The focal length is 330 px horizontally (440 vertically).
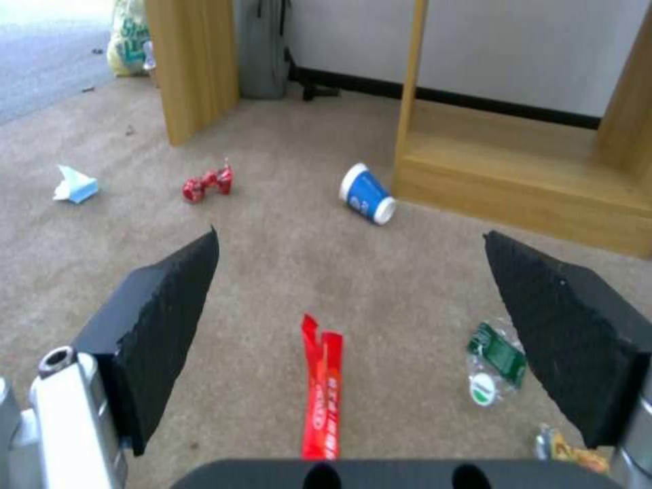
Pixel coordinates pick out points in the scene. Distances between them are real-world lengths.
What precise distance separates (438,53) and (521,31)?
0.28 meters

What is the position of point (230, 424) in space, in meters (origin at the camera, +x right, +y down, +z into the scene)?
(-0.133, 0.189, 0.455)

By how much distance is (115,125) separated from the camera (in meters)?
1.10

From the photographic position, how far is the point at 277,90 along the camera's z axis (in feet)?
4.25

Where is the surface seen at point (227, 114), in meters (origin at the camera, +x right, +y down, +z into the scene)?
(-0.362, -0.353, 1.201)

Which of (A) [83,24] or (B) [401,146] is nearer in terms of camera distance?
(B) [401,146]

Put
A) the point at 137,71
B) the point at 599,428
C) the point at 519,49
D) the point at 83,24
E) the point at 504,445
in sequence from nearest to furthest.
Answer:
the point at 599,428 < the point at 504,445 < the point at 519,49 < the point at 137,71 < the point at 83,24

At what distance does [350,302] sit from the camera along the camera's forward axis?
61.4 centimetres

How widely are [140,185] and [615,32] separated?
1522 millimetres

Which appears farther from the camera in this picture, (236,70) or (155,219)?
(236,70)

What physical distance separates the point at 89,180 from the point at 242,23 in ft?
2.35

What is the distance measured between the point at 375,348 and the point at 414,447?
13.3 centimetres

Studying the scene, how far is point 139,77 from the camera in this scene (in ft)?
4.74

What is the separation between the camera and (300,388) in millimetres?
496

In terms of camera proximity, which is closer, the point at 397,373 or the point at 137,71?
the point at 397,373

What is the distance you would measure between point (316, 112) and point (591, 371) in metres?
1.24

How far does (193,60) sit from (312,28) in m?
0.55

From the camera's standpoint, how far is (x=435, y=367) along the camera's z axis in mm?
527

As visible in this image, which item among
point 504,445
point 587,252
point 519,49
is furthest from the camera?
point 519,49

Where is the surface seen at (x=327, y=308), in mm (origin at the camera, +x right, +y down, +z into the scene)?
(1, 88, 602)

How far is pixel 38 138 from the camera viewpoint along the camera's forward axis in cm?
101.1

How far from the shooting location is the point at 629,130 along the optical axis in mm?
827

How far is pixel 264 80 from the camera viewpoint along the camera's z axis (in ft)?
4.19
